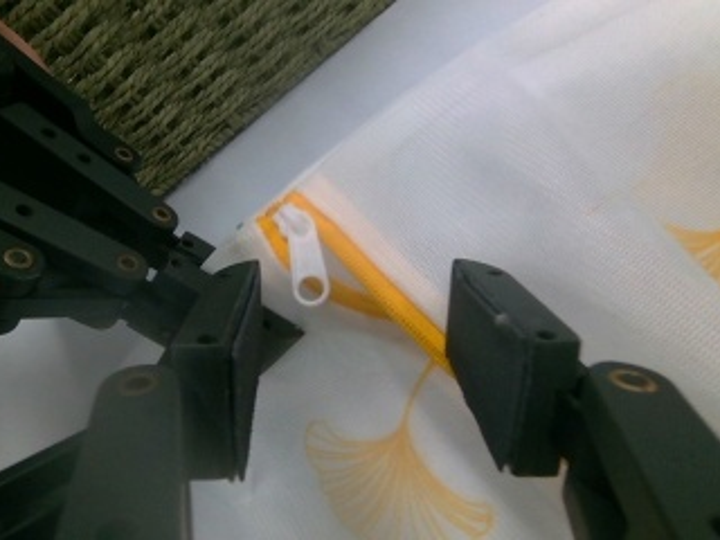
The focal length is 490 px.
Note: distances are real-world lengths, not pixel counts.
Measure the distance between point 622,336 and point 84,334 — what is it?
21.0cm

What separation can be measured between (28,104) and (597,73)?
0.604ft

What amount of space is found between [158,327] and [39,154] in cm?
5.2

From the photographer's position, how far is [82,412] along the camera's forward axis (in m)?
0.192

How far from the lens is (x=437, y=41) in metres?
0.221

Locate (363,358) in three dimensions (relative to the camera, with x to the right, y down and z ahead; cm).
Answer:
(0.1, 2.9, 16.2)

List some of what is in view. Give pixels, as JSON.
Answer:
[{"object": "mesh bag", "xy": [561, 158]}]

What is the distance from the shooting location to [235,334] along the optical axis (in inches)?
2.85

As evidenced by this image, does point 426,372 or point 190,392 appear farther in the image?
point 426,372

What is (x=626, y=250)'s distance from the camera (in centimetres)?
15.0

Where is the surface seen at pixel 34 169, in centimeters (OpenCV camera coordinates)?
(-8.3, -2.6, 11.6)

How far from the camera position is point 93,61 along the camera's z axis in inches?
7.20

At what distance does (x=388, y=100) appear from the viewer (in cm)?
21.4

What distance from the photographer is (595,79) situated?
0.180m

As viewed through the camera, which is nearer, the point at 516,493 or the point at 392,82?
the point at 516,493

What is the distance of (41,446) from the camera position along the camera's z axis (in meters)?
0.192

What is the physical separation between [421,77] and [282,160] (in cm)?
7.0

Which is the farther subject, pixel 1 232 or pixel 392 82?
pixel 392 82
